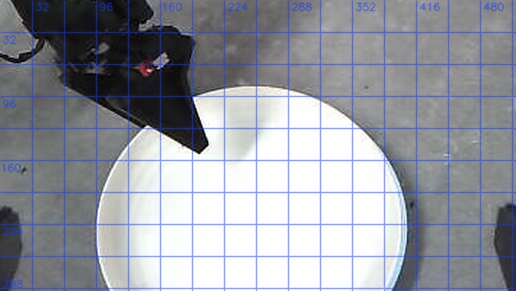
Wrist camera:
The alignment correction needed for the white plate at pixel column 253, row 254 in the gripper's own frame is 0 centimetres to the left and 20 centimetres down.
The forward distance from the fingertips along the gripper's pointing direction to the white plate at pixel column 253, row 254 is 26 centimetres.
